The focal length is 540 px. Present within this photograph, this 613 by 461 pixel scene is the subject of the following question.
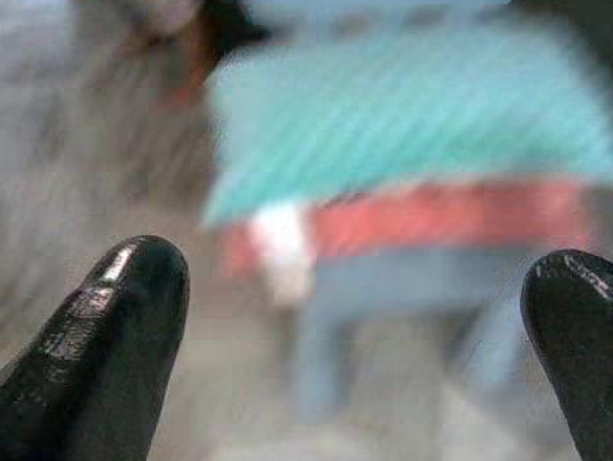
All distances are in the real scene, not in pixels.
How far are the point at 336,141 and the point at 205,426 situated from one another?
531 mm

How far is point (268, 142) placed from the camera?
1.731 feet

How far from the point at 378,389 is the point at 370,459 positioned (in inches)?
4.15

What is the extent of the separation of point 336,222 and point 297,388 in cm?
38.1

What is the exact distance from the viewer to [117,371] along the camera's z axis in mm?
70

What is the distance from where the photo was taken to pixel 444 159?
51.8 cm

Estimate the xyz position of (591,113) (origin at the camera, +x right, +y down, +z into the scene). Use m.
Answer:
(0.296, -0.121, 0.546)

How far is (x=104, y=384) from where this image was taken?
2.61 inches

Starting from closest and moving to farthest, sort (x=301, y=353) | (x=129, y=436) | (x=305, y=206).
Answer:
1. (x=129, y=436)
2. (x=305, y=206)
3. (x=301, y=353)

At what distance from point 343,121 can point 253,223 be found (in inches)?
5.26

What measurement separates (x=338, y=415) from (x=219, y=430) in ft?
0.602

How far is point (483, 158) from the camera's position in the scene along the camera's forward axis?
20.48 inches

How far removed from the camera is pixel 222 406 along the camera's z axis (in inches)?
33.28

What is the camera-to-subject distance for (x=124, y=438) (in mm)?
73

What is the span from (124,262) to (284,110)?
473 millimetres

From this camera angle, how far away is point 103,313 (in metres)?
0.073

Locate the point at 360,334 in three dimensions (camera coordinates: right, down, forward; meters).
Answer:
(0.092, 0.176, 0.905)

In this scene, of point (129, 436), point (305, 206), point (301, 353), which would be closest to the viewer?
point (129, 436)

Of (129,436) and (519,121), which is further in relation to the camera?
(519,121)

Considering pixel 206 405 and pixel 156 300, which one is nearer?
pixel 156 300

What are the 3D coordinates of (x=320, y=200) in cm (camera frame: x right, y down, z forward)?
(1.4, -2.9, 51.3)

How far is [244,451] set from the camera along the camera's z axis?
0.807 meters
